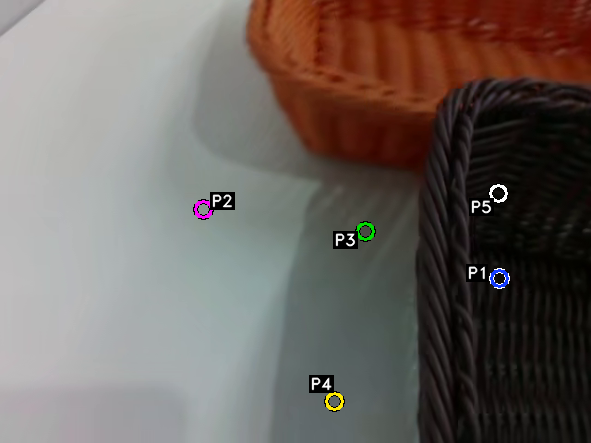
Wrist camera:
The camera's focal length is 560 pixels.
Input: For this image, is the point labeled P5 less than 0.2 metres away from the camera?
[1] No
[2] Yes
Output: 1
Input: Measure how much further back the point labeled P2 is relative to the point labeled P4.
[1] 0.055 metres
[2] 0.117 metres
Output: 1
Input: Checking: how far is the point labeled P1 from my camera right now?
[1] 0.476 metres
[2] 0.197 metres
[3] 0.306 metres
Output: 3
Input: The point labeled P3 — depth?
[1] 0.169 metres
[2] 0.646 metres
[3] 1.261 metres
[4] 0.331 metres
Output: 4
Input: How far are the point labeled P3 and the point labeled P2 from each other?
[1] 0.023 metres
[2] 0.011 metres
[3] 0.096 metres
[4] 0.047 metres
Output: 3
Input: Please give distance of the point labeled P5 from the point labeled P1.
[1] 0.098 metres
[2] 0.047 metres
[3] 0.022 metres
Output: 2
